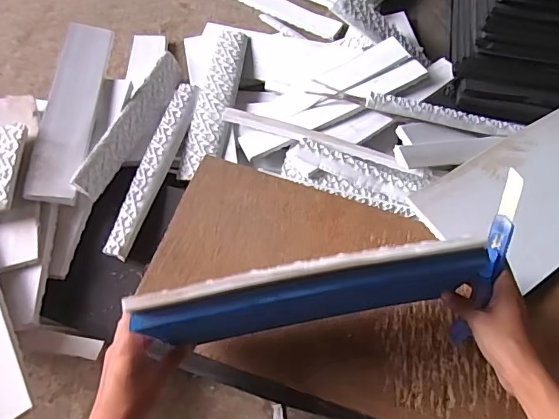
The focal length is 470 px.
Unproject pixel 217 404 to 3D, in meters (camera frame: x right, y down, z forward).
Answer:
(-0.071, 0.226, 0.579)

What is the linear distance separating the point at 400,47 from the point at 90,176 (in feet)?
1.485

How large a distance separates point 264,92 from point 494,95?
338 mm

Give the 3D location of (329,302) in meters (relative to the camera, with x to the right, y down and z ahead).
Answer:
(0.053, 0.094, 0.488)

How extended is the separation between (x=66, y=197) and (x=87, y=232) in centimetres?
4.9

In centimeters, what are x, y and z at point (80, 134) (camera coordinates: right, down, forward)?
(-25.2, -9.7, 61.8)

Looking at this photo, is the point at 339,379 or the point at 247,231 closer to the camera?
the point at 339,379

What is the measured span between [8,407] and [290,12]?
26.87 inches

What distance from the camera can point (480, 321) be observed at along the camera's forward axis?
0.416 metres

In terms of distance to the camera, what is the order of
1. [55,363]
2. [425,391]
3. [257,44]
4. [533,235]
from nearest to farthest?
[425,391]
[533,235]
[55,363]
[257,44]

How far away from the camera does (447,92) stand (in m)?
0.688

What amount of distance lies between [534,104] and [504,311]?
0.376 m

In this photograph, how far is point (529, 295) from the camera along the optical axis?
20.38 inches

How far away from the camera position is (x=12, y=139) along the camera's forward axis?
591 mm

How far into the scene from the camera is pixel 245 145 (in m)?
0.660

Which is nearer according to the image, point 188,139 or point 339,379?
point 339,379

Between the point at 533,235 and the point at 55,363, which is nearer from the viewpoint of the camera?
the point at 533,235

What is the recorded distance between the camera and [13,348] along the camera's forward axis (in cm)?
49.6

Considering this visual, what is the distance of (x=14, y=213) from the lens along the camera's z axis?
1.852ft

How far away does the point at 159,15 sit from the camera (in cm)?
83.4

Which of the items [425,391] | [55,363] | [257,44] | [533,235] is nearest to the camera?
[425,391]

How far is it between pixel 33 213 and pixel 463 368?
0.512 meters

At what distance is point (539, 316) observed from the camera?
510 millimetres
